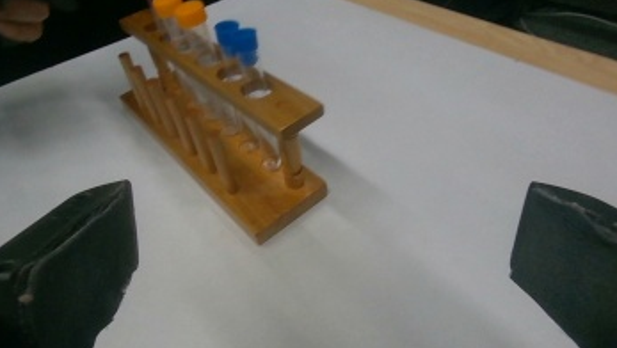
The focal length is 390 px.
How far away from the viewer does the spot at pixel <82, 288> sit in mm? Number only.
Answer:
64
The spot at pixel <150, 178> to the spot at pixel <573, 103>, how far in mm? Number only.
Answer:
378
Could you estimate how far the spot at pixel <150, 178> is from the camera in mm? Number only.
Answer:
323
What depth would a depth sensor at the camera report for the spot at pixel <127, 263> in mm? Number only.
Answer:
78
